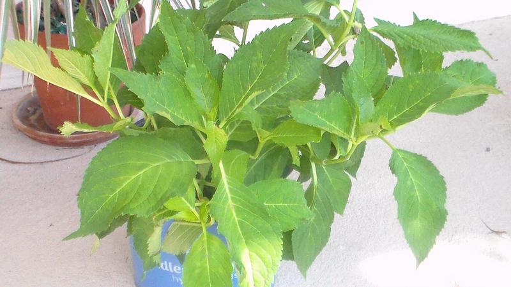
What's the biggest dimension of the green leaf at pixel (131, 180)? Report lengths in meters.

0.14 m.

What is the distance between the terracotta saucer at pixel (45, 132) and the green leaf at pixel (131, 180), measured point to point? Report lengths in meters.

0.85 m.

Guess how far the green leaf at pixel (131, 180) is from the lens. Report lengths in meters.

0.81 m.

